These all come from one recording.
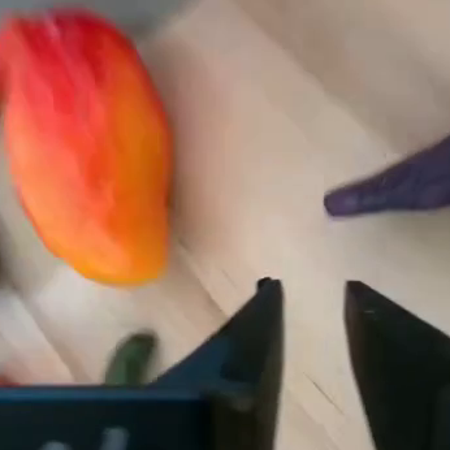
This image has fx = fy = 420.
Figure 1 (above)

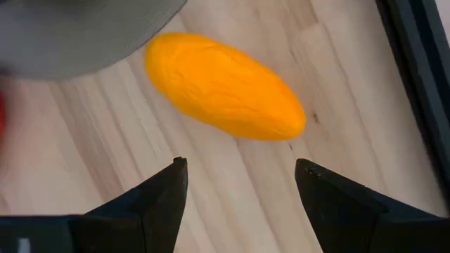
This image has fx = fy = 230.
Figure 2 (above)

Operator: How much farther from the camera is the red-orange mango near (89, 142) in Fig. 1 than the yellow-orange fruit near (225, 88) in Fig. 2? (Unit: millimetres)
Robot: 32 mm
